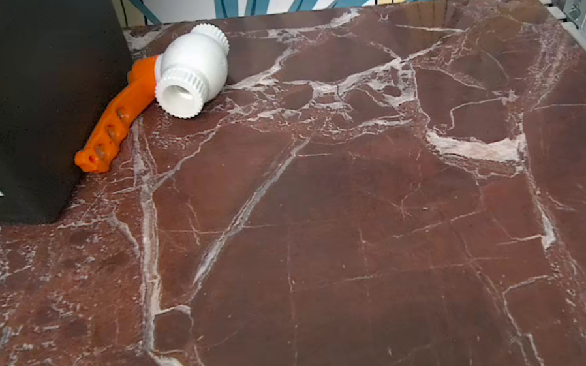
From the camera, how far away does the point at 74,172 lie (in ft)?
0.926

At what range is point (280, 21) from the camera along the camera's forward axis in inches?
15.72

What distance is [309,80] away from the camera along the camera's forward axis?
13.41 inches

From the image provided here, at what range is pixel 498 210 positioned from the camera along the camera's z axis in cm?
24.2

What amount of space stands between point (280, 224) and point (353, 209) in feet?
0.140

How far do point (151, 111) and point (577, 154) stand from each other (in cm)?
29.4

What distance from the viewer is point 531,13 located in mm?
373

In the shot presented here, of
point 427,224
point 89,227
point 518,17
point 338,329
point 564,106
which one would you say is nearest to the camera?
point 338,329

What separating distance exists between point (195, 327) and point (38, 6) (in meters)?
0.168

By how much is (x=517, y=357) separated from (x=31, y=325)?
0.752ft

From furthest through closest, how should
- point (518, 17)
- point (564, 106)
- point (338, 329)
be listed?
1. point (518, 17)
2. point (564, 106)
3. point (338, 329)

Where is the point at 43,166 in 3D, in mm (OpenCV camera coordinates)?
(-129, -9, 258)

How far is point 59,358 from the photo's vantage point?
223mm

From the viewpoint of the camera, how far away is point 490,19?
1.224 ft

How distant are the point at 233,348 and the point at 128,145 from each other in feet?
0.524

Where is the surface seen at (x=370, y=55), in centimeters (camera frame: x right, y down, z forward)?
(6.5, -9.9, 35.4)

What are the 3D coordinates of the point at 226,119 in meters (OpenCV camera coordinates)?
(-0.044, -0.042, 0.319)

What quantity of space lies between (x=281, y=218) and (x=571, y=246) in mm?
162

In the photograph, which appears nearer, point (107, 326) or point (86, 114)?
point (107, 326)

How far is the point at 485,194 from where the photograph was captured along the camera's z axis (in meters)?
0.251

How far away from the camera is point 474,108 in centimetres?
30.1

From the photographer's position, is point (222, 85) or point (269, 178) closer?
point (269, 178)

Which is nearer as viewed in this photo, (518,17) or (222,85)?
(222,85)
